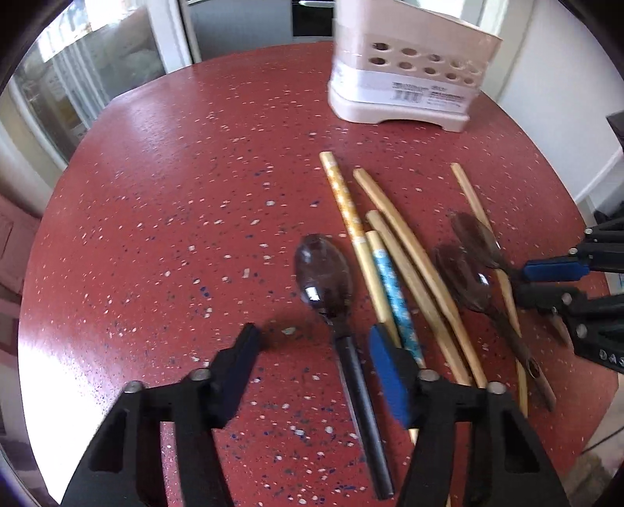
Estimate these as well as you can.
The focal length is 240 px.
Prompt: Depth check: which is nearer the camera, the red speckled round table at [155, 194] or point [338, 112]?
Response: The nearer one is the red speckled round table at [155, 194].

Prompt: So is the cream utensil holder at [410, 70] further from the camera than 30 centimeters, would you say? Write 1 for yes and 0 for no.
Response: 0

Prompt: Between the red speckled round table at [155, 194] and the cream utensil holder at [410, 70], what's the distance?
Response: roughly 24.0 centimeters

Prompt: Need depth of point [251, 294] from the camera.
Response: The camera is 13.3 centimeters from point [251, 294].

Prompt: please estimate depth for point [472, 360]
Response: Approximately 11.2 centimeters.

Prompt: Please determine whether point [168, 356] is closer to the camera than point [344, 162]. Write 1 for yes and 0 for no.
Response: 1

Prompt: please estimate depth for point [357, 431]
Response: 10.2 centimeters.

